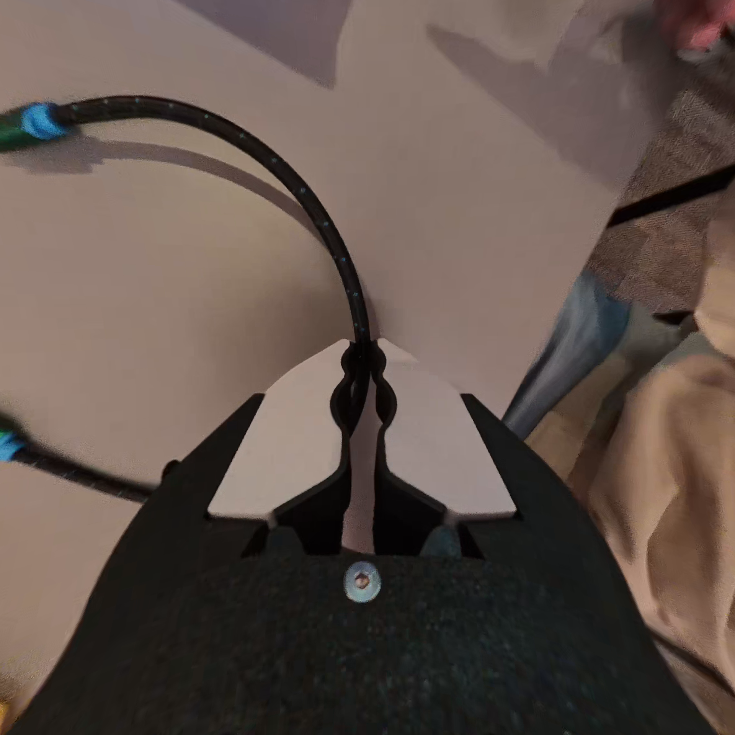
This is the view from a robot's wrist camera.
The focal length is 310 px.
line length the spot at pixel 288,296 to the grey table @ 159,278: 6.2 cm
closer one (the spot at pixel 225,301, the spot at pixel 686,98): The spot at pixel 225,301
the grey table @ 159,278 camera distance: 15.2 cm
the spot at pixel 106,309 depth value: 15.2 cm
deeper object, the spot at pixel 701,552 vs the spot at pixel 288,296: The spot at pixel 701,552
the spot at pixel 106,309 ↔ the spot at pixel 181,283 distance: 3.8 cm
